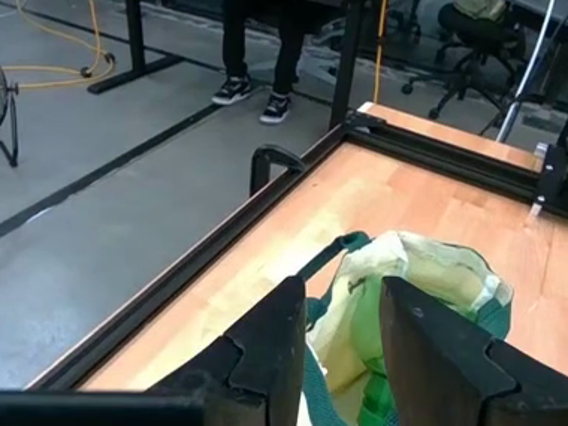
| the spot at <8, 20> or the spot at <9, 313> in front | spot at <9, 313> |
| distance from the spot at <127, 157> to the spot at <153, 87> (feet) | 2.9 |
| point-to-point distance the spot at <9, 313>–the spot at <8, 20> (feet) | 10.3 |
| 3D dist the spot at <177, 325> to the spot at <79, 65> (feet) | 10.5 |
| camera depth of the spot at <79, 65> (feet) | 10.5 |
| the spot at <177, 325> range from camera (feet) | 1.6 |
